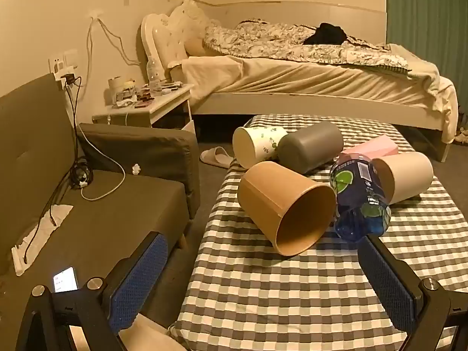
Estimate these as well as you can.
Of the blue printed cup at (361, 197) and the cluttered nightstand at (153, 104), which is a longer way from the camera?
The cluttered nightstand

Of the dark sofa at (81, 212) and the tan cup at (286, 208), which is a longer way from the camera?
The dark sofa

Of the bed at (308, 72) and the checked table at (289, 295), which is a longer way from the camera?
The bed

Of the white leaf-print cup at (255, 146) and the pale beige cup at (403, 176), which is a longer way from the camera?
The white leaf-print cup

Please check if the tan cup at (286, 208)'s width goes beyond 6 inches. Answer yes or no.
No

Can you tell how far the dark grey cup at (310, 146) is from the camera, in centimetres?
~35.2 centimetres

